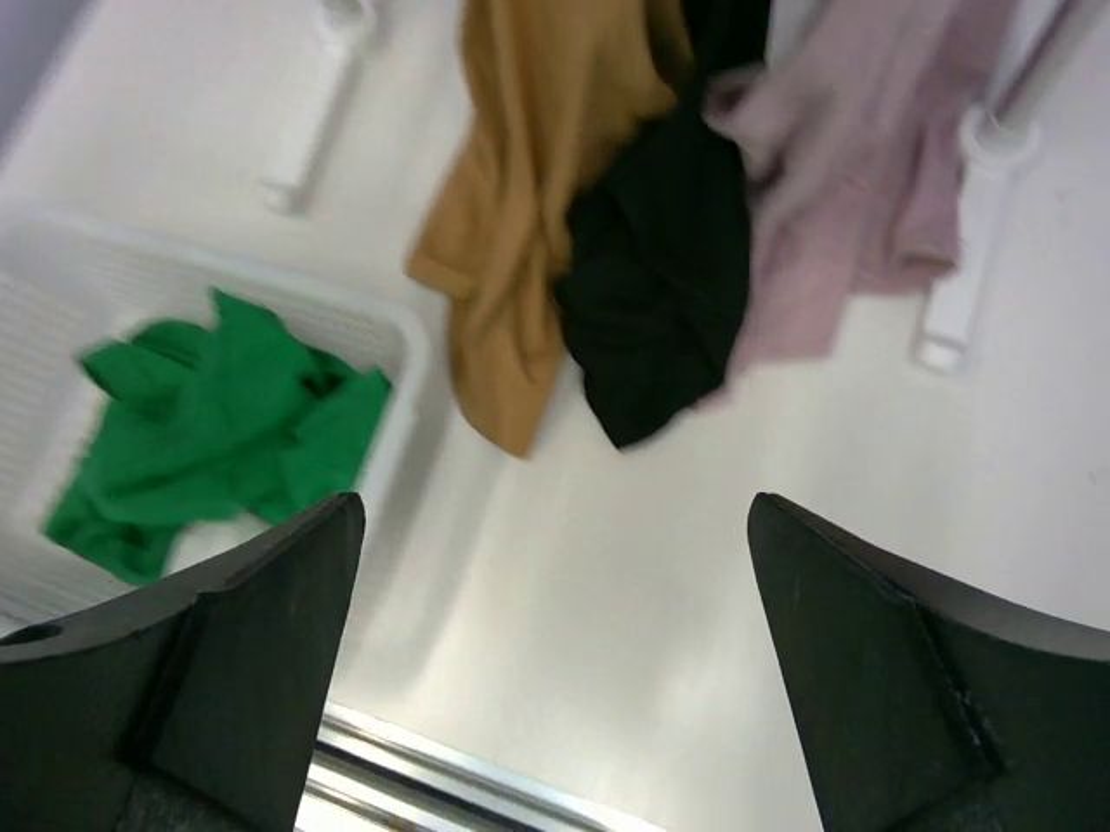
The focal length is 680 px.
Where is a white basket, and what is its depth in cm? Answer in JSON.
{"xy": [82, 281], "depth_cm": 51.3}
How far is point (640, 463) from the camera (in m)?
0.476
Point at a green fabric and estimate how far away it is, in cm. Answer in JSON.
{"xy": [229, 420], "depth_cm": 42.7}
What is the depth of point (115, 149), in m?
0.606
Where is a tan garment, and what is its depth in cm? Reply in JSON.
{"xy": [564, 73], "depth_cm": 36.3}
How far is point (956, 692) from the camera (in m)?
0.073
